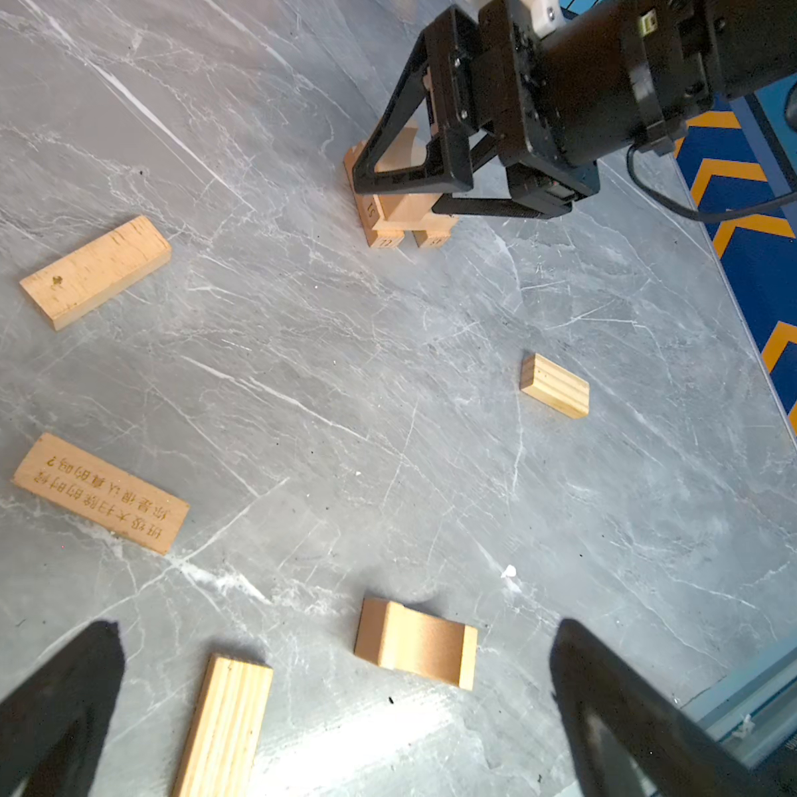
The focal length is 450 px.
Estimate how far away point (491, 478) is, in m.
0.324
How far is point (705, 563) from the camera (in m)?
0.394
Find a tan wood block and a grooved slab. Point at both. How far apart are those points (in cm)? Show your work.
Tan wood block: pixel (62, 474), depth ~ 20.7 cm
Grooved slab: pixel (222, 740), depth ~ 20.2 cm
Gap in the image plane ~ 13.4 cm
Depth gap = 20.7 - 20.2 = 0.5 cm
Total distance = sqrt(gap in the image plane**2 + depth gap**2) = sqrt(13.4**2 + 0.5**2) = 13.4 cm
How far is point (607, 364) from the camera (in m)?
0.420
